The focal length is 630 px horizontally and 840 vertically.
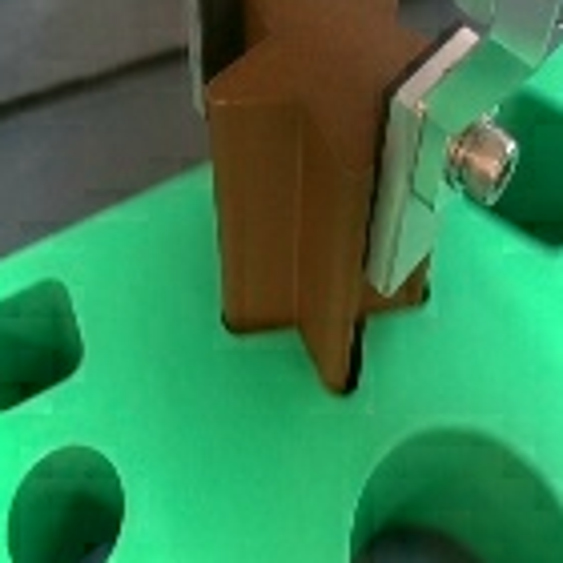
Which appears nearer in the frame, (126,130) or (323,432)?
(323,432)

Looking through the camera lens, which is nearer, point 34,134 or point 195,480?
point 195,480

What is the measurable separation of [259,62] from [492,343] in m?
0.08

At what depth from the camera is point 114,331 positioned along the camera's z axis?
163 mm

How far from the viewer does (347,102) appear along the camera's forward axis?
11.9cm

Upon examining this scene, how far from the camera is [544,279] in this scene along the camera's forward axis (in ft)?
0.56

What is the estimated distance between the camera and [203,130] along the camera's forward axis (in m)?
0.27

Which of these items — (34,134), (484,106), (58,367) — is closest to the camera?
(484,106)

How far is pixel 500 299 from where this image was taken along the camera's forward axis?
0.17 m

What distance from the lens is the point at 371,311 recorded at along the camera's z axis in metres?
0.16

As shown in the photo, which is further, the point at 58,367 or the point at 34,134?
the point at 34,134

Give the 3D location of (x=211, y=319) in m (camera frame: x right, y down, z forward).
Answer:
(-0.019, 0.008, 0.165)

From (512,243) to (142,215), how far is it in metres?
0.10

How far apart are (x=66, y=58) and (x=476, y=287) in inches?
7.57

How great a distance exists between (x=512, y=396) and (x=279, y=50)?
0.09 metres

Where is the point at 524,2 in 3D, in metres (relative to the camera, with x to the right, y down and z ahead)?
(0.036, -0.031, 0.095)

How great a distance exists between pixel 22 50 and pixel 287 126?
18.9cm

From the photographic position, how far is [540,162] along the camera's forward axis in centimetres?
21.9

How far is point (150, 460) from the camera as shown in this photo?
147mm

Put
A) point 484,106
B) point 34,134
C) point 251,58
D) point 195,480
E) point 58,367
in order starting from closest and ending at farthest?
point 484,106, point 251,58, point 195,480, point 58,367, point 34,134

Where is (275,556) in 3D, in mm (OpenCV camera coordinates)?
(-1, 45, 138)

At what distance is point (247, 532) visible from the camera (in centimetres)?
14.0

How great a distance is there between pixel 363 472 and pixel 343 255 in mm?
43
